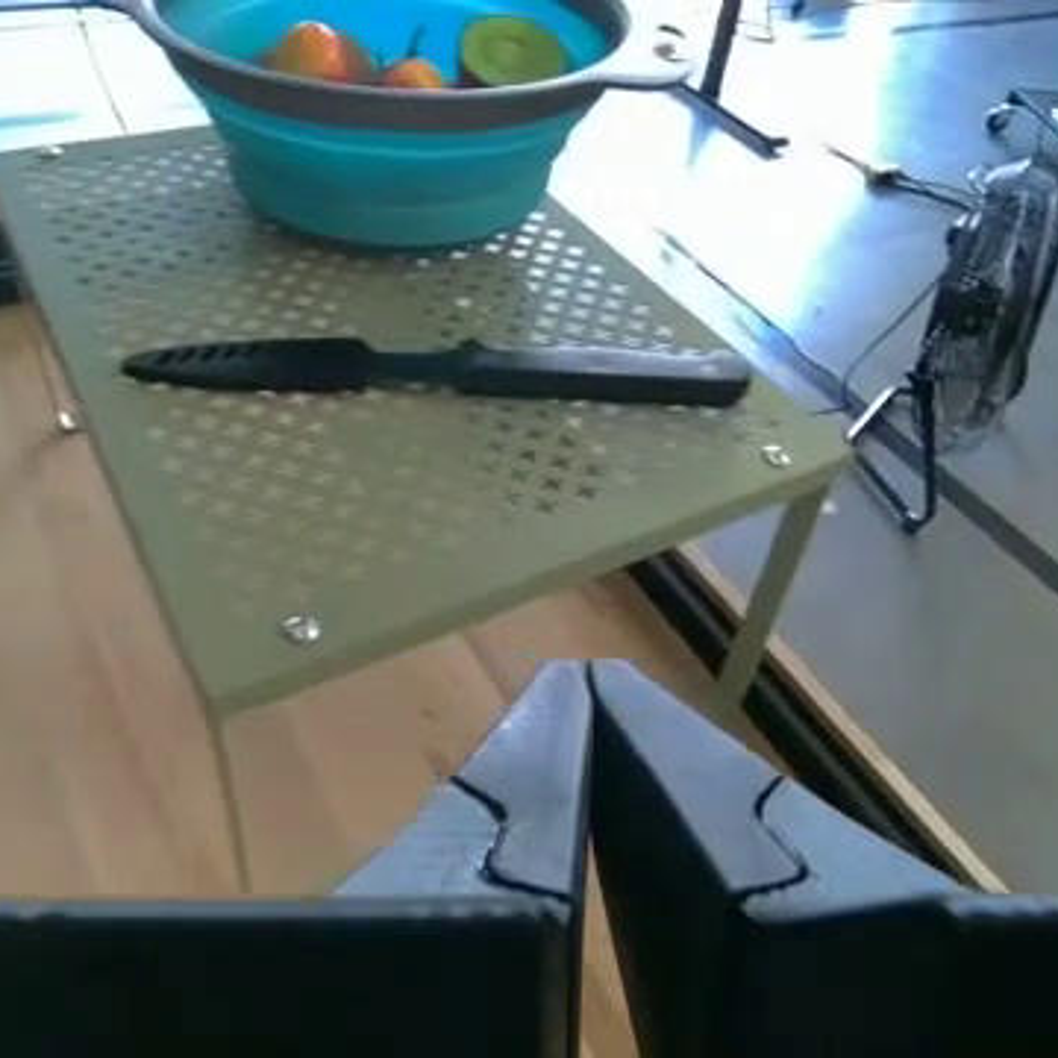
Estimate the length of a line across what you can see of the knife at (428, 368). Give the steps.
Physical size ≈ 21.6 cm
Edges: (127, 358), (750, 379)
Size in the image = √((750 − 127)² + (379 − 358)²) = 623 px
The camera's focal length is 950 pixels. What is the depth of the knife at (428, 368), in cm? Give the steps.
Distance from the camera = focal length × physical size ÷ size in the image = 950 × 21.6 ÷ 623 = 32.9 cm
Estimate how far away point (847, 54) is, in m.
3.773
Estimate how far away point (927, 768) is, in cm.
144.7
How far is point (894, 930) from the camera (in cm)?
4.1
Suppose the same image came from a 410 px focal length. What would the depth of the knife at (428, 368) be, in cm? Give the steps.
Distance from the camera = focal length × physical size ÷ size in the image = 410 × 21.6 ÷ 623 = 14.2 cm
